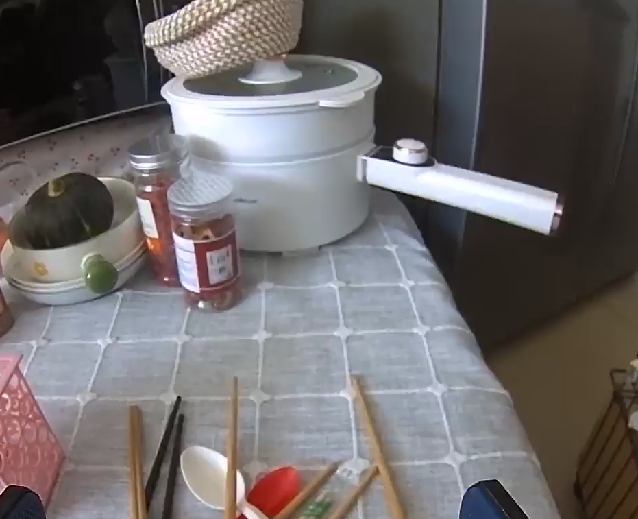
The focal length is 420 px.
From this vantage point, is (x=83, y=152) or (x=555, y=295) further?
(x=555, y=295)

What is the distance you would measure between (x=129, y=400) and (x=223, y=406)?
8.0cm

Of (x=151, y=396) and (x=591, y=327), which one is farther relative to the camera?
(x=591, y=327)

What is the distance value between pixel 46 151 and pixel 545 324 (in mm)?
955

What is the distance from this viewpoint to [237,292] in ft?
1.629

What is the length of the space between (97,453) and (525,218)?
44.0 centimetres

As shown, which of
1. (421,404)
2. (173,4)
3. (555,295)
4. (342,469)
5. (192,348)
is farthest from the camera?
(555,295)

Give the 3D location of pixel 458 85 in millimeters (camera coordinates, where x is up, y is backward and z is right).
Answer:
(216, -579, 173)

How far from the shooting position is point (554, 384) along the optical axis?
81.6cm

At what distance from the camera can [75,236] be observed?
46.4 cm

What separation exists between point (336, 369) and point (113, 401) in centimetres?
19.1

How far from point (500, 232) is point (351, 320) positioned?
34.5 centimetres

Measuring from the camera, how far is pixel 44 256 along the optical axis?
44.4cm

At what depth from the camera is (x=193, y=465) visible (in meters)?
0.325

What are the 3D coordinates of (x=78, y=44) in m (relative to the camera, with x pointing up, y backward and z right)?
(0.304, -0.582, -0.310)

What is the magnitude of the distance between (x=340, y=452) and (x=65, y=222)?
0.344 meters

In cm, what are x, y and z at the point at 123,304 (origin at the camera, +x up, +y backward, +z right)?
(-4.3, -48.5, -19.9)

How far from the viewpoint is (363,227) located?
0.615m

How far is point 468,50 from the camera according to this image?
546 mm

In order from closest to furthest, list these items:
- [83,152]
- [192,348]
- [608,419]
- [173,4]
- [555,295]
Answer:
1. [192,348]
2. [608,419]
3. [173,4]
4. [83,152]
5. [555,295]

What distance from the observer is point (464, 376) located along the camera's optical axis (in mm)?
410

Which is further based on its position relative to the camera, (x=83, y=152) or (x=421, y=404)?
(x=83, y=152)

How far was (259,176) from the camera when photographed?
0.495 m
